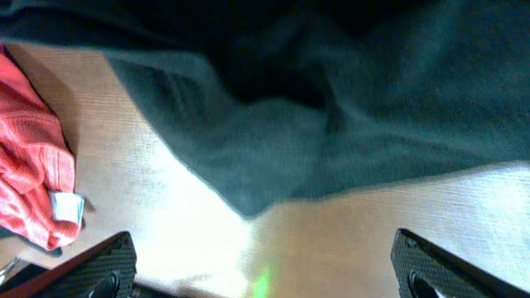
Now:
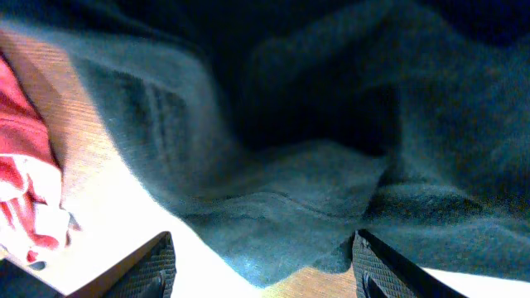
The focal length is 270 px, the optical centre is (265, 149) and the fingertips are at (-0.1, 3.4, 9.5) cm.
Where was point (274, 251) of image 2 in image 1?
[260, 186]
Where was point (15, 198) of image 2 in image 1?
[33, 189]
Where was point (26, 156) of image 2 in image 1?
[47, 146]
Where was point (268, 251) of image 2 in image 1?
[255, 186]
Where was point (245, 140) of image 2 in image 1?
[238, 96]
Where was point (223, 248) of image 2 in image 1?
[223, 187]
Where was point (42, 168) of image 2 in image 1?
[58, 157]
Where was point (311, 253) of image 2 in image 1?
[286, 186]
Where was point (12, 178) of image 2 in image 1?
[29, 171]
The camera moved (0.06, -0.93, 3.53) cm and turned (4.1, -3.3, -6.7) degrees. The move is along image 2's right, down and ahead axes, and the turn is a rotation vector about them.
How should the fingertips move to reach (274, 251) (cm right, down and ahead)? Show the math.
Match in image 1: (260, 186)
Lens distortion: small
Corrected for the turn = (260, 186) rotated by (-4.1, 3.3, 6.7) degrees = (270, 206)
Disparity in y = 206 - 251 = -45 px
Pixels from centre = 206 - 149 = 57 px
Depth = (focal length * move down - pixels from centre * move ahead) / disparity = (270 * (-0.93) - 57 * 3.53) / (-45) = (-251.1 - 201.21) / (-45) = -452.31 / (-45) = 10.1 cm
Right of the camera = (x - centre x) * depth / focal length = (274 - 265) * 10.1 / 270 = 0.3 cm
Down from the camera = (y - centre y) * depth / focal length = (251 - 149) * 10.1 / 270 = 3.8 cm
From the fingertips = (right, down, depth) - fingertips = (0.3, 3.8, 10.1) - (-0.1, 3.4, 9.5) = (0.4, 0.4, 0.6) cm
Between the fingers? yes
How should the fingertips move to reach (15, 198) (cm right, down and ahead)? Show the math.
Match in image 1: (33, 189)
Lens distortion: small
Corrected for the turn = (33, 189) rotated by (-4.1, 3.3, 6.7) degrees = (53, 181)
Disparity in x = 53 - 15 = 38 px
Pixels from centre = 53 - 265 = -212 px
Depth = (focal length * move right - pixels from centre * move ahead) / disparity = (270 * 0.06 - (-212) * 3.53) / 38 = (16.2 - (-748.36)) / 38 = 764.56 / 38 = 20.1 cm
Right of the camera ~ -18.9 cm
Down from the camera ~ 3.7 cm
From the fingertips = (right, down, depth) - fingertips = (-18.9, 3.7, 20.1) - (-0.1, 3.4, 9.5) = (-18.8, 0.3, 10.6) cm
Between the fingers? no
